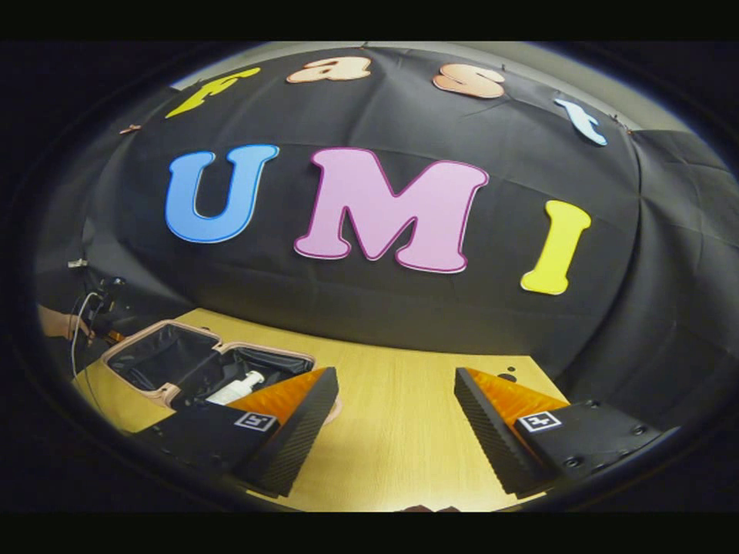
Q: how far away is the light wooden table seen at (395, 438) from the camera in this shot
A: 351 millimetres
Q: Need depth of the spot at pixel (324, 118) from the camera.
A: 426 millimetres
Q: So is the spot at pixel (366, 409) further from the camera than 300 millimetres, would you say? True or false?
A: True
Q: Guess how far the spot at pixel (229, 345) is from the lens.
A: 476 millimetres
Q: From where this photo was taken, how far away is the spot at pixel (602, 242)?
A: 460 millimetres
